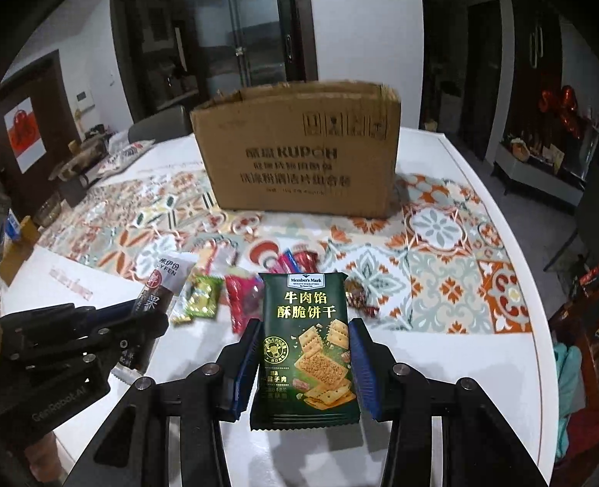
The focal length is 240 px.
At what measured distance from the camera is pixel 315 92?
30.4 centimetres

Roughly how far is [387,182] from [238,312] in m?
0.20

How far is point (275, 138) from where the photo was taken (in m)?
0.23

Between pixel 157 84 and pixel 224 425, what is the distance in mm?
3253

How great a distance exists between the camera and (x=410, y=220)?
0.28m

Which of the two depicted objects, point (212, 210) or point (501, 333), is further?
point (212, 210)

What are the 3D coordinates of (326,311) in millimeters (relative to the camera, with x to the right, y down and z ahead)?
(14, 35, 118)

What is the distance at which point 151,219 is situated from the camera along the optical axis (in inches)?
13.90

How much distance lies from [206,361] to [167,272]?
9.3 centimetres

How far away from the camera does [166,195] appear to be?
0.40 metres

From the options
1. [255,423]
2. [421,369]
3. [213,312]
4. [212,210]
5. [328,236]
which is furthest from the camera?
[212,210]

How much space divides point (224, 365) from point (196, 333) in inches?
5.73

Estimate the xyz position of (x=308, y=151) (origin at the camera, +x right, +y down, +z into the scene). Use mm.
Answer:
(9, -97, 236)

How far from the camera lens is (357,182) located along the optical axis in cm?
25.1

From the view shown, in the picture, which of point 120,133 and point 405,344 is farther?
point 120,133

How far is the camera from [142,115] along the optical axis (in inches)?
58.63

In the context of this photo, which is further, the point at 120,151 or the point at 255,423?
the point at 120,151

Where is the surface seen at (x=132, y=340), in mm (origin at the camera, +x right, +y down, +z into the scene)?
(-97, 53, 103)

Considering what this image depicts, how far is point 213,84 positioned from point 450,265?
69.83 inches

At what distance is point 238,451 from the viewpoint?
122mm

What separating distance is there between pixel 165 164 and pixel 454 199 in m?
0.66

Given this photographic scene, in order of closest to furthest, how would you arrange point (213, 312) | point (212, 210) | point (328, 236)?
point (213, 312) → point (328, 236) → point (212, 210)

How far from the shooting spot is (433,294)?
7.93 inches
